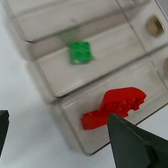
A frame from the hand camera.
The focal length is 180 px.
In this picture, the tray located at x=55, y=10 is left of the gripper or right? Left
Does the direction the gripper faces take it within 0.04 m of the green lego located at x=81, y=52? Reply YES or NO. NO
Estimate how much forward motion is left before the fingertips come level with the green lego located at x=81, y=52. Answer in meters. 0.16 m
